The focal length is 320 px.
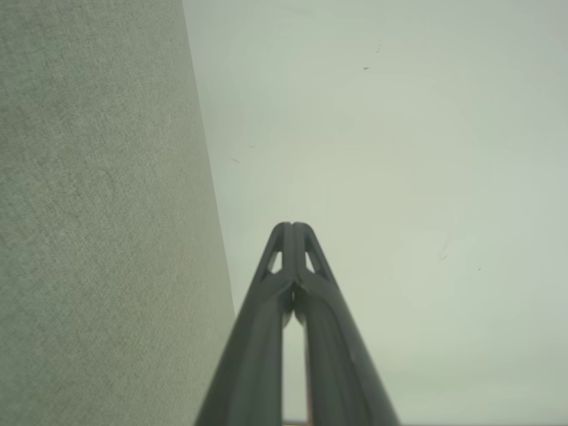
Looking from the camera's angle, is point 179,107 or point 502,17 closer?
point 179,107

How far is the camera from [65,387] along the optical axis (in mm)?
167

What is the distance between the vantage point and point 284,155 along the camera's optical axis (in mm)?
635

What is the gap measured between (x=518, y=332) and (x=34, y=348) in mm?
911

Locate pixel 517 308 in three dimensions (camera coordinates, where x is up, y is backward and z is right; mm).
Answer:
(-213, -685, 522)

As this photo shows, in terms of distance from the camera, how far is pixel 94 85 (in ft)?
0.614

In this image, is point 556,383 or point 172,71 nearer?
point 172,71

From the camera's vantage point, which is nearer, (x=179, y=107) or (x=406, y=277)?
(x=179, y=107)

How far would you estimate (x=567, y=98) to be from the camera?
1.587 ft

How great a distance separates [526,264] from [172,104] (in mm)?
718

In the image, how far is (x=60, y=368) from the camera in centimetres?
16.4

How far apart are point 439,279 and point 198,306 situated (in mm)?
523

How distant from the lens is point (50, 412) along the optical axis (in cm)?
15.7

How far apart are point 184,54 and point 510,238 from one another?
2.139ft

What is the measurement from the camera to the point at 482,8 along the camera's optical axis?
451 mm

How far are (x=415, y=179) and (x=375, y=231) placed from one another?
12.4cm

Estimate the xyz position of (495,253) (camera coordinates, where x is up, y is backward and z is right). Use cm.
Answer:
(-8.2, -62.5, 42.7)

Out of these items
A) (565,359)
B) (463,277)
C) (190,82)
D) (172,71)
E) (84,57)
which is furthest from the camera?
(565,359)

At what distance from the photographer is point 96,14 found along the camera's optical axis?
187 millimetres

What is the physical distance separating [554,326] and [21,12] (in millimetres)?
1001

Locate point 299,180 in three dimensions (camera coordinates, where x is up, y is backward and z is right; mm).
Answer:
(66, -647, 32)

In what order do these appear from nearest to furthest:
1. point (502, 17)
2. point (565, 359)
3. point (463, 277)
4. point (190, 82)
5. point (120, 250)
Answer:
point (120, 250), point (190, 82), point (502, 17), point (463, 277), point (565, 359)

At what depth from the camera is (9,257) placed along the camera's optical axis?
0.441ft
